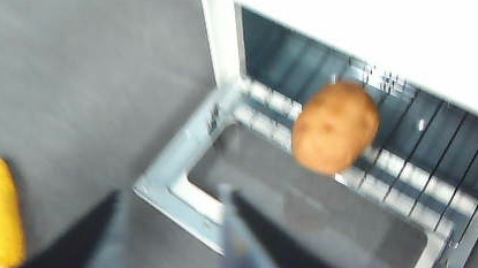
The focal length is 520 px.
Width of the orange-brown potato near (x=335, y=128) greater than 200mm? no
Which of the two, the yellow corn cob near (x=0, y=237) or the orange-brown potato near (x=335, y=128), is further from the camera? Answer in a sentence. When the yellow corn cob near (x=0, y=237) and the orange-brown potato near (x=335, y=128) are compared by camera distance, the farther is the yellow corn cob.
